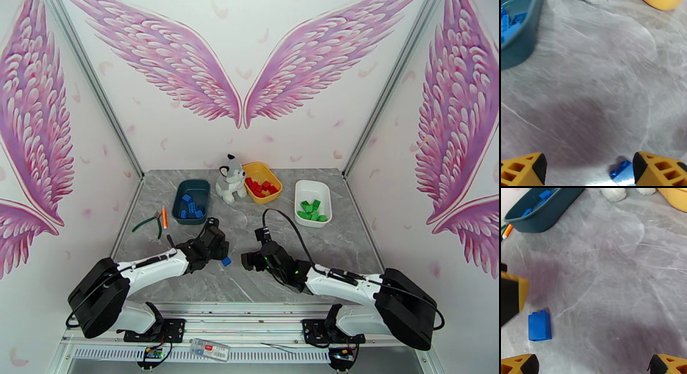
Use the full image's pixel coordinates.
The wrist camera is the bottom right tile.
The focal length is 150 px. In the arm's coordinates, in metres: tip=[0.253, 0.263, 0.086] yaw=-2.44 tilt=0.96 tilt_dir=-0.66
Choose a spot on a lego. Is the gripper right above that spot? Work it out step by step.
Lego: pixel (539, 325)
Spot straight below the gripper: (613, 360)
Error right in the picture ≈ -0.097 m
Error up in the picture ≈ 0.045 m
Picture right, in the arm's axes = (cos(yaw), sin(yaw)) = (cos(-2.44), sin(-2.44)) = (-0.764, -0.645)
Picture up, in the arm's axes = (-sin(yaw), cos(yaw)) = (0.645, -0.764)
Move = error right · picture right + error up · picture up = -0.097 · (-0.764, -0.645) + 0.045 · (0.645, -0.764) = (0.103, 0.028) m
Goal = tip + move = (0.253, 0.263) + (0.103, 0.028) = (0.356, 0.291) m
Distance to move = √(0.103² + 0.028²) = 0.107 m
Lined up (within 0.02 m)? 0.107 ≥ 0.02, so no
